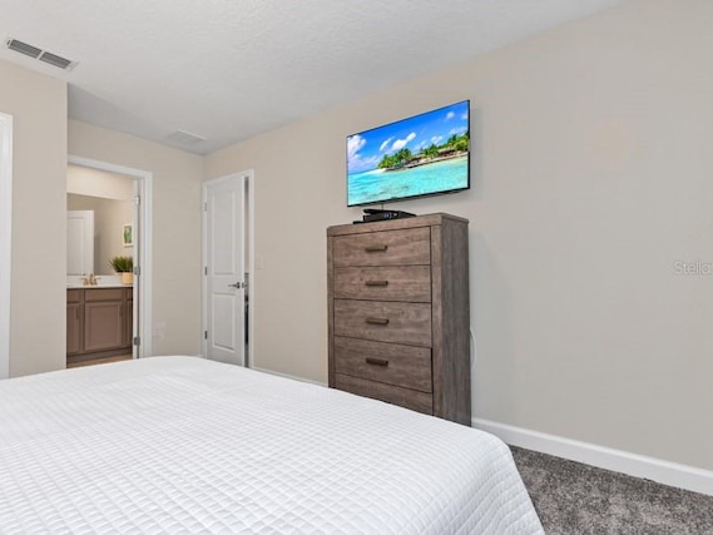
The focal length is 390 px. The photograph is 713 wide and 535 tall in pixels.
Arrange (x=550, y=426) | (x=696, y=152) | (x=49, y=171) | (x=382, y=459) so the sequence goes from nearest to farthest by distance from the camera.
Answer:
(x=382, y=459), (x=696, y=152), (x=550, y=426), (x=49, y=171)

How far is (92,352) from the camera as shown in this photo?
177 inches

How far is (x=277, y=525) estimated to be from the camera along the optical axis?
1.81 ft

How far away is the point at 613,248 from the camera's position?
2065mm

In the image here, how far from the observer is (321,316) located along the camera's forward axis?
3343mm

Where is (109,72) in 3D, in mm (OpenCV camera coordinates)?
(-1702, -1346, 2633)

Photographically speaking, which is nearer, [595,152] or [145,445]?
[145,445]

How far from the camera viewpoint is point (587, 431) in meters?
2.12

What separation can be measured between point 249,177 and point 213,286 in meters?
1.28

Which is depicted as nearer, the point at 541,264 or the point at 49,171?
the point at 541,264

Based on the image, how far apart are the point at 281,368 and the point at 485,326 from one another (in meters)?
2.00

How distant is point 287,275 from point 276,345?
69 centimetres

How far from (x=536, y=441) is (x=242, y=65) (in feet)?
9.75

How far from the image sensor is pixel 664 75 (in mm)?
1941

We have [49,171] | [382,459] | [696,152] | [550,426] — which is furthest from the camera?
[49,171]

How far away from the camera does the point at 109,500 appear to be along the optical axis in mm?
598

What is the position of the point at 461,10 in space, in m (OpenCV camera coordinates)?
(0.55, -1.36, 2.06)

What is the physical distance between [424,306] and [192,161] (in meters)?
3.45

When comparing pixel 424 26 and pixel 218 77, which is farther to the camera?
pixel 218 77

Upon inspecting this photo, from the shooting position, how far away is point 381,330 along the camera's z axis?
7.68 feet

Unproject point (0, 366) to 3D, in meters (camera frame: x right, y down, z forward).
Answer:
(-2.32, 0.65, 2.47)

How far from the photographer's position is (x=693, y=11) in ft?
6.13

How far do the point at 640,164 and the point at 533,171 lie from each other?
1.66ft
